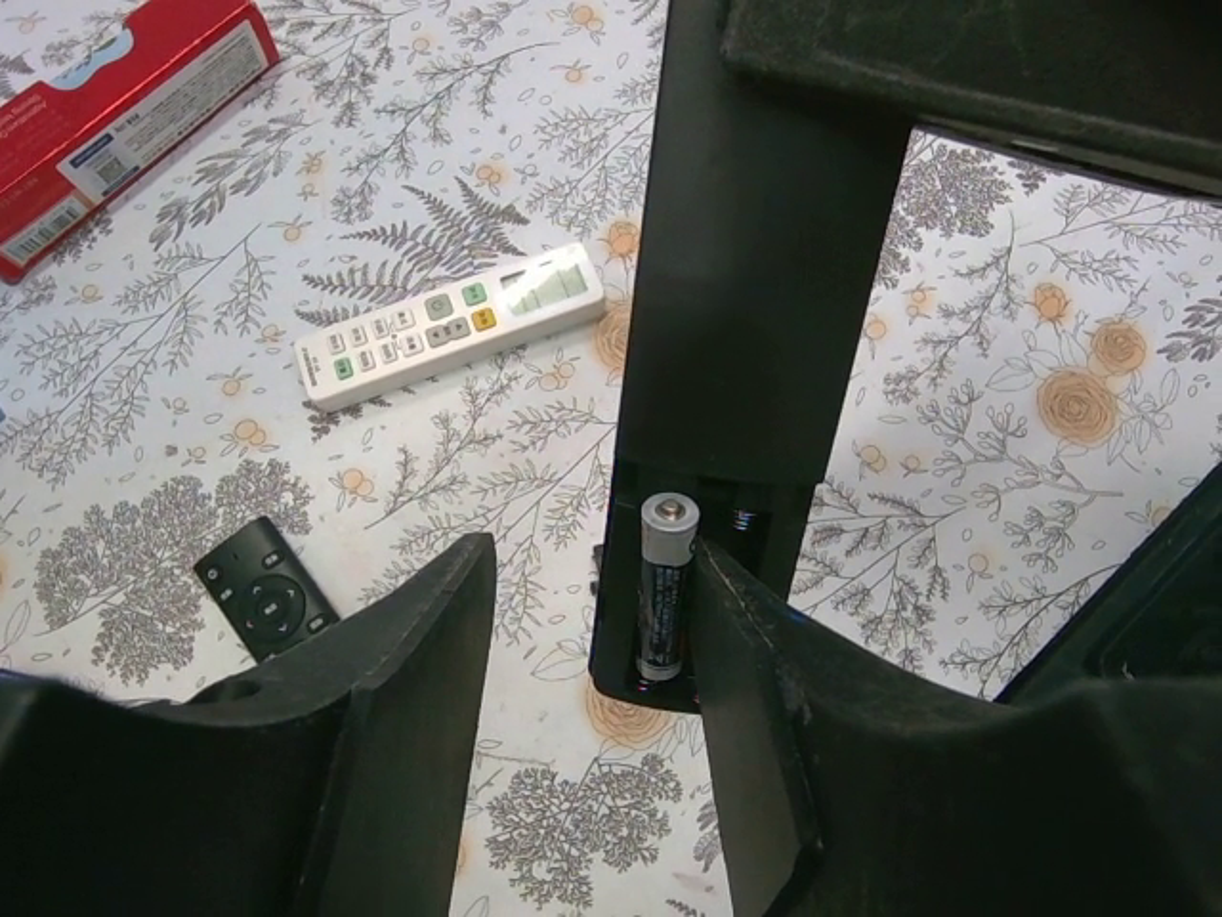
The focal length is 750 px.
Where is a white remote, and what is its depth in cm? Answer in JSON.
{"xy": [379, 352], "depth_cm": 35.2}
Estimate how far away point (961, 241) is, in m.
0.388
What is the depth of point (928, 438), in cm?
36.0
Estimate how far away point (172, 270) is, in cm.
38.5
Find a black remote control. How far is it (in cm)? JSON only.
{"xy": [252, 574], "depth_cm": 33.1}
